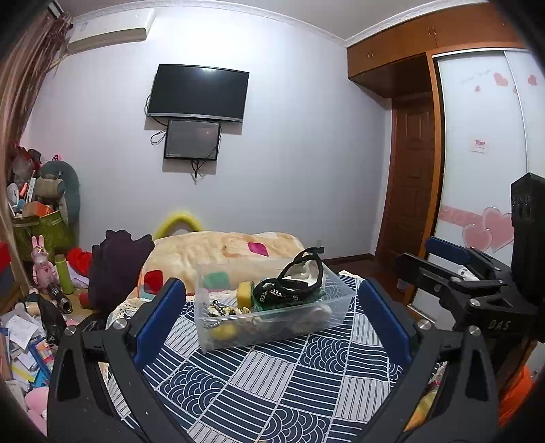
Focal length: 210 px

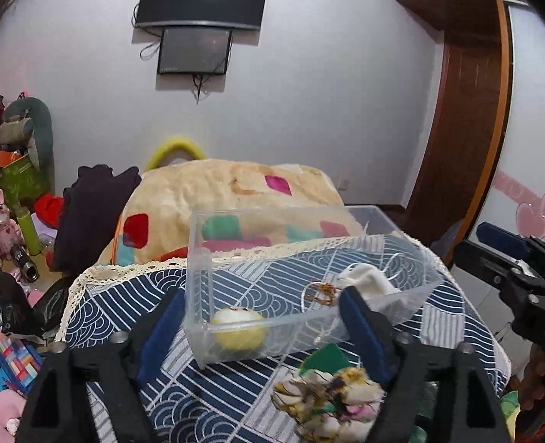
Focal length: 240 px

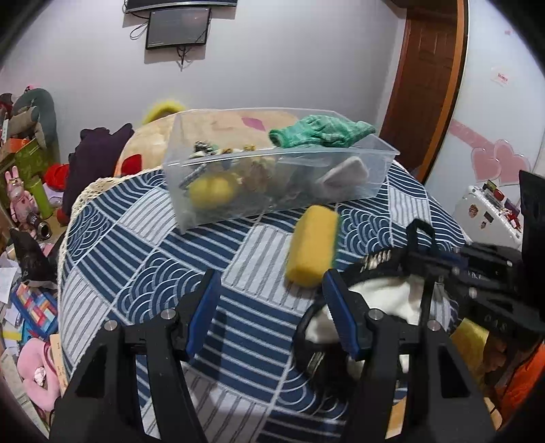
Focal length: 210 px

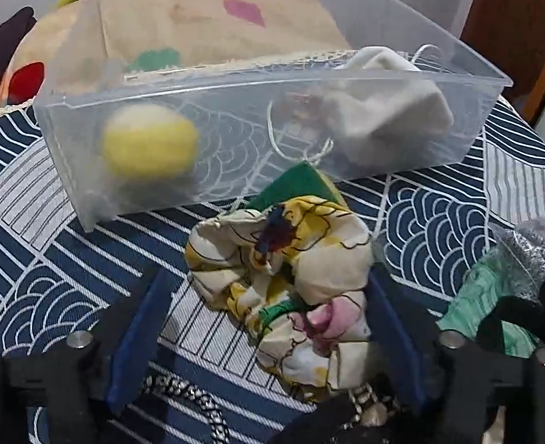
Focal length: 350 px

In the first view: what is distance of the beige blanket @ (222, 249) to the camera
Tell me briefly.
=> Approximately 0.81 m.
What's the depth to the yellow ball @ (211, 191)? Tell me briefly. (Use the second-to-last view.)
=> About 0.17 m from the camera.
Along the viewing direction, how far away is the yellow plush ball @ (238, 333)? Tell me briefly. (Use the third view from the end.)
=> Maybe 0.16 m.
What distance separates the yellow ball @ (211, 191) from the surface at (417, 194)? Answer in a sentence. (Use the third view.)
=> I'd say 0.30 m.
